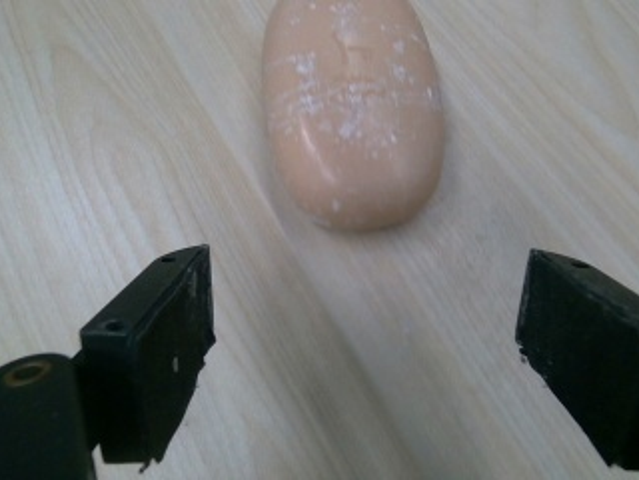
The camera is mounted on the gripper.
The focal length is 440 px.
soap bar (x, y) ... 354,111
